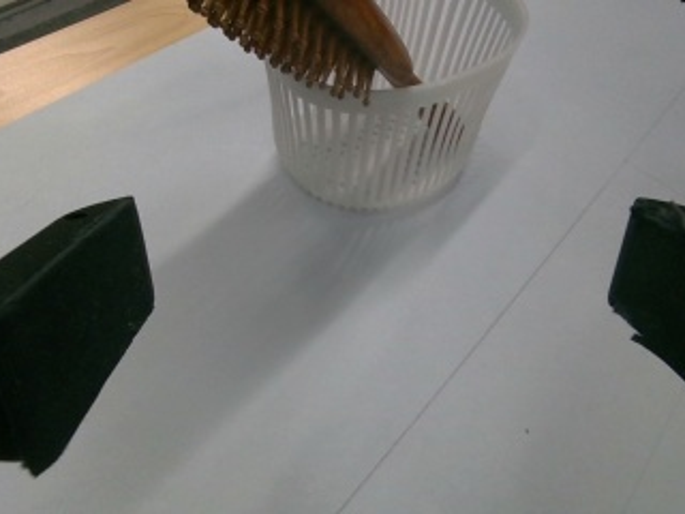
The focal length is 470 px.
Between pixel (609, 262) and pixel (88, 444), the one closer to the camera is pixel (88, 444).
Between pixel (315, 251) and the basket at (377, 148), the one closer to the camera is the basket at (377, 148).
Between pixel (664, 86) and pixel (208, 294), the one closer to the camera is pixel (208, 294).
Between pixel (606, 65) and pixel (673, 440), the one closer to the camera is pixel (673, 440).
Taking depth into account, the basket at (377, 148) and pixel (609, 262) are 6 in apart.
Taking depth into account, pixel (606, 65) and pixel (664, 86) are 2 in apart.
